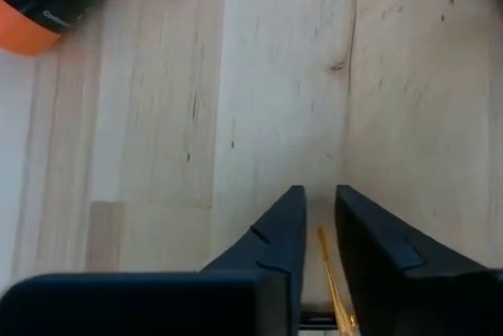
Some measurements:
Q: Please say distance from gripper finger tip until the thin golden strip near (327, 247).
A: 0.6 inches
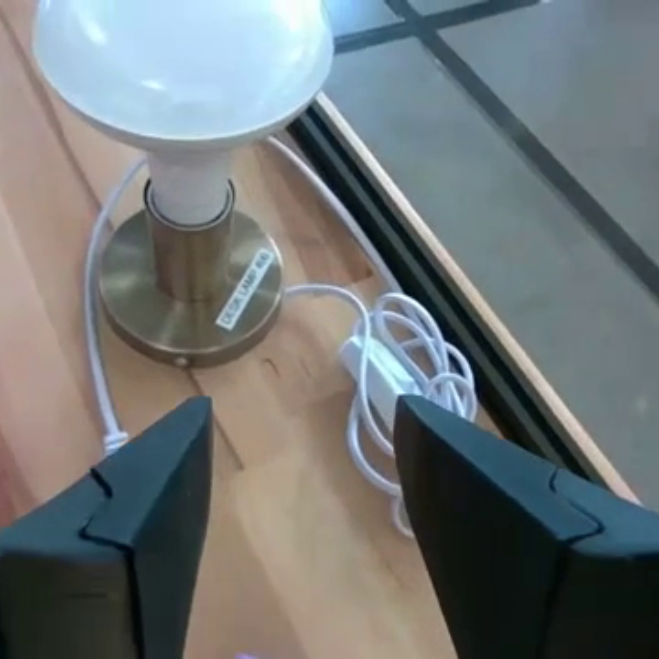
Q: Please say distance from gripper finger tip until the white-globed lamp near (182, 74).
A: 4.5 inches
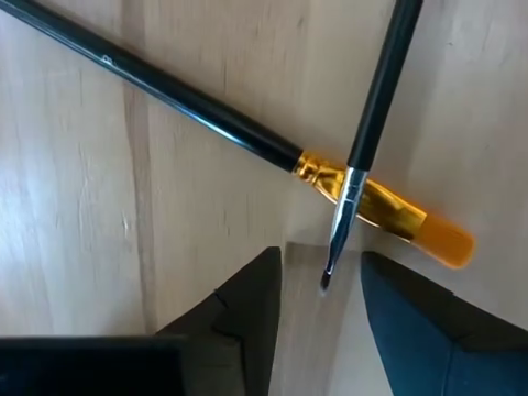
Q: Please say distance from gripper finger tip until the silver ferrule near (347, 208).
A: 0.9 inches
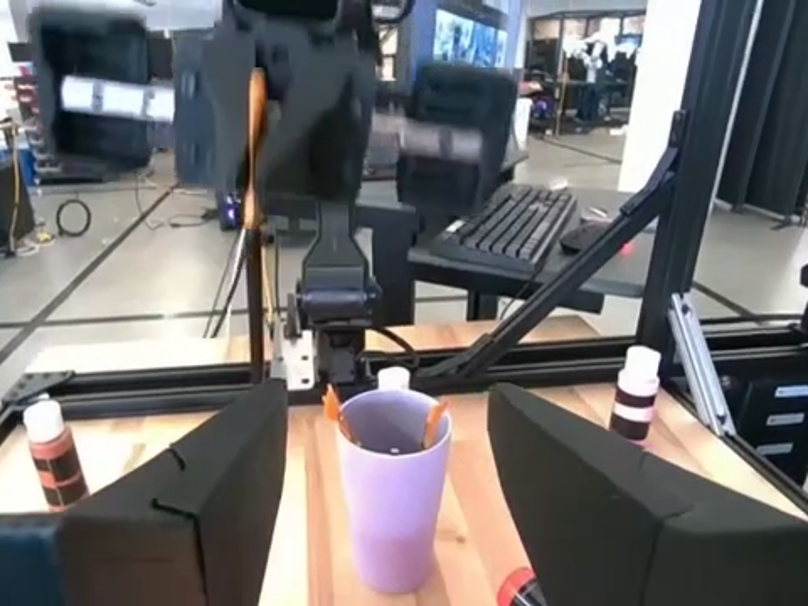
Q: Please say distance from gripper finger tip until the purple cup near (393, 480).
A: 10.0 inches
